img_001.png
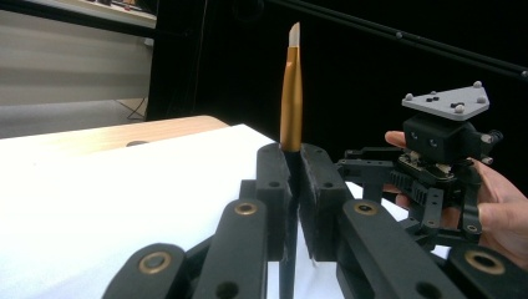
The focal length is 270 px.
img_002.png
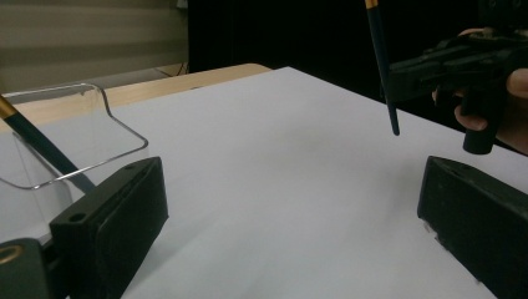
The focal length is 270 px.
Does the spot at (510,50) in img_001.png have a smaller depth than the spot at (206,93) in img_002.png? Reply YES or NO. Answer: NO.
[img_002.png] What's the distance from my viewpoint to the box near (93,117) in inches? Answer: 6.5
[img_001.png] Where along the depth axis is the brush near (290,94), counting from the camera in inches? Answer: 3.8
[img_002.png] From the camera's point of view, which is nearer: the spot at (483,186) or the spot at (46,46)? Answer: spot at (483,186)
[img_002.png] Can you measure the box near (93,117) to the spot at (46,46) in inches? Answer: 54.0
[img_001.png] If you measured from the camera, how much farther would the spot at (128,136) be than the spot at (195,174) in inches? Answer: 2.9
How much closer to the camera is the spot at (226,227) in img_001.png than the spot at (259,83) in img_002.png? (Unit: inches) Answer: 17.6
